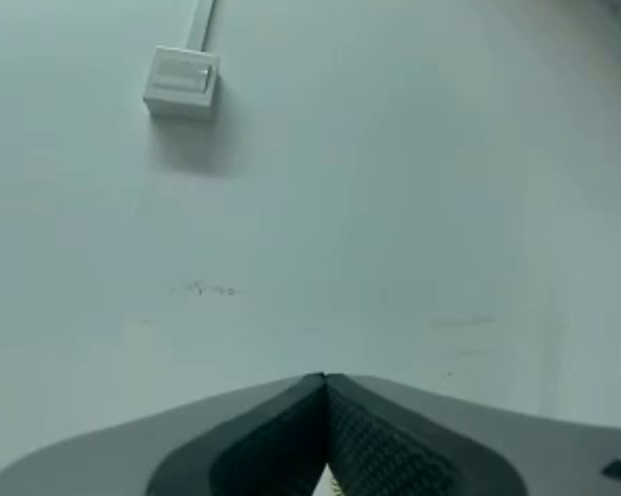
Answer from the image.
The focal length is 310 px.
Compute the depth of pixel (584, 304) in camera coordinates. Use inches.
24.2 in
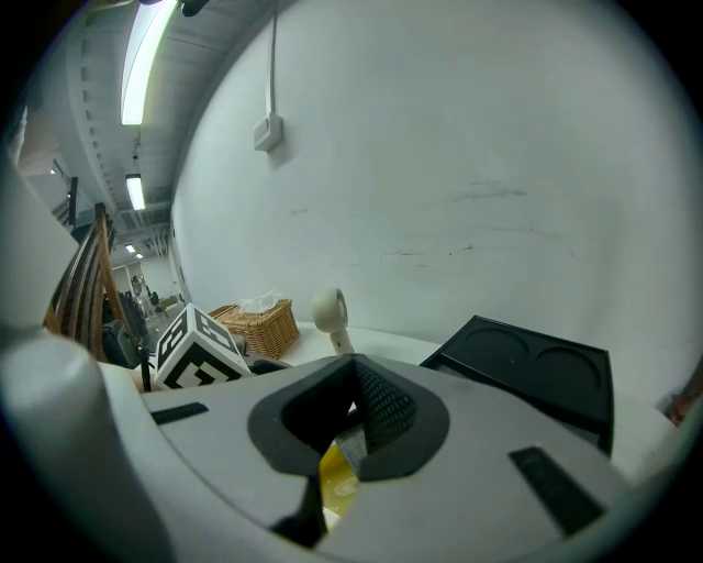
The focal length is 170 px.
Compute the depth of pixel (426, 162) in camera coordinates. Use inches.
9.5 in
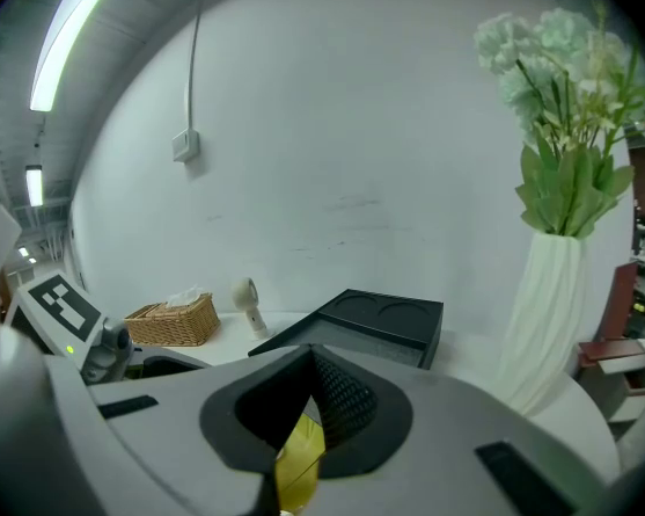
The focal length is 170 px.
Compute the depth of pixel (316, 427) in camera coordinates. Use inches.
6.6 in
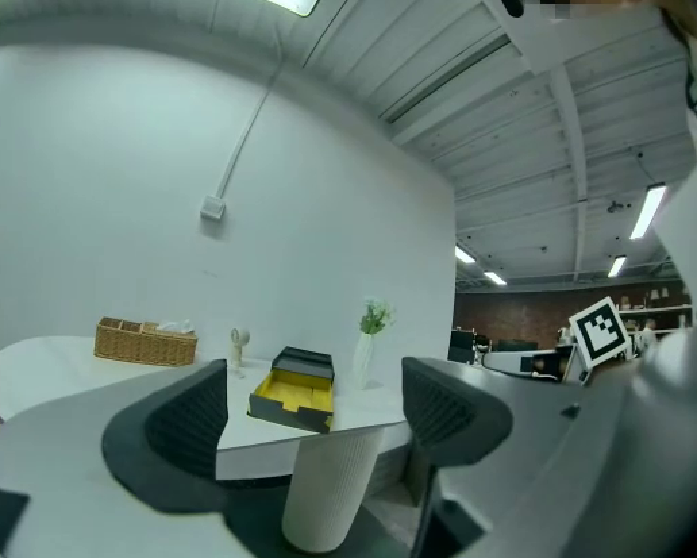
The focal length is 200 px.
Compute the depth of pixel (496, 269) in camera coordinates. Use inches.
171.2 in
